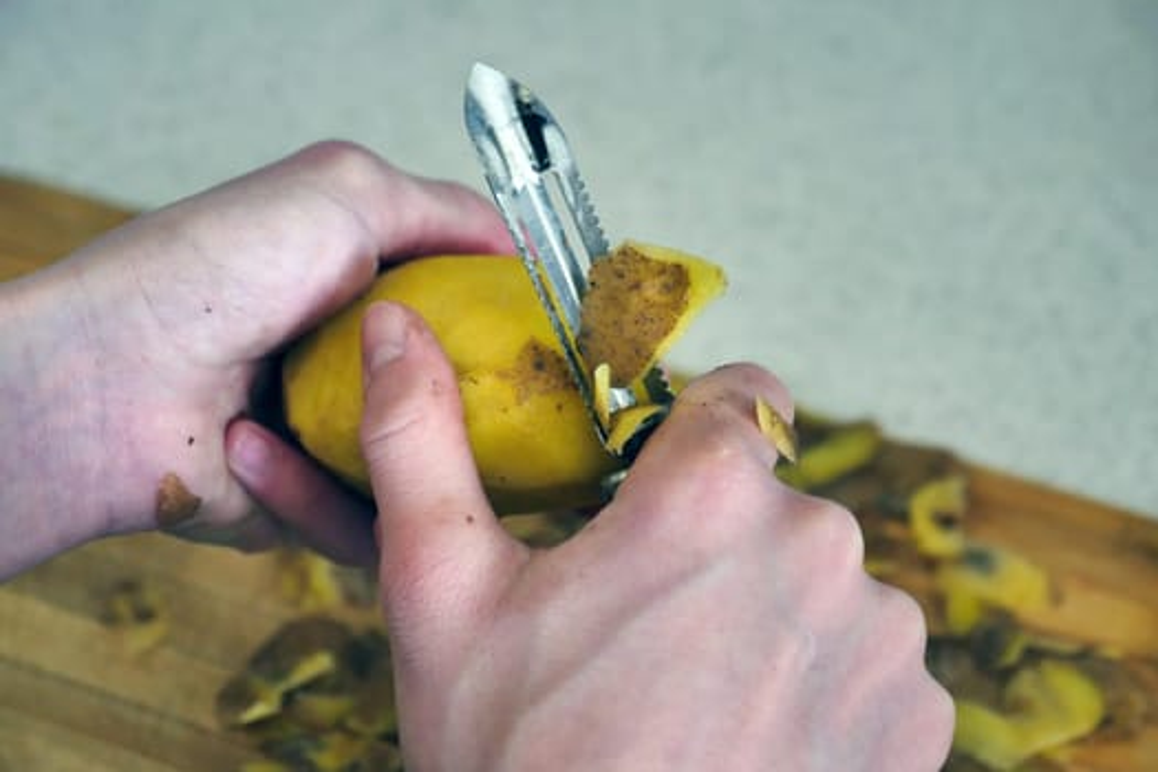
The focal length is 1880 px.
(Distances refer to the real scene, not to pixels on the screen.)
### How much is the distance from the point at x=164, y=435 to the point at x=554, y=653?
0.151 m

### How much is the distance from the point at x=486, y=429 to the vegetable peeler @ x=543, y=215?
0.051 m

### Which of the point at x=486, y=429 or the point at x=554, y=653 is the shorter distance from the camera?
the point at x=554, y=653

### Could you estimate how far the vegetable peeler @ x=543, y=215 is from the camera?
0.404 m

### Estimate how far from the lens the point at x=164, y=435 is.
0.465 m

